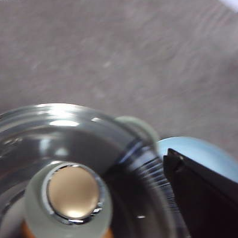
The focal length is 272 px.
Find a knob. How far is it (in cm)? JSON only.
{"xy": [68, 200], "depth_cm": 20.0}
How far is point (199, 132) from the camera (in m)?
0.513
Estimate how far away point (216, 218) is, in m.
0.093
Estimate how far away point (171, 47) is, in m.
0.661
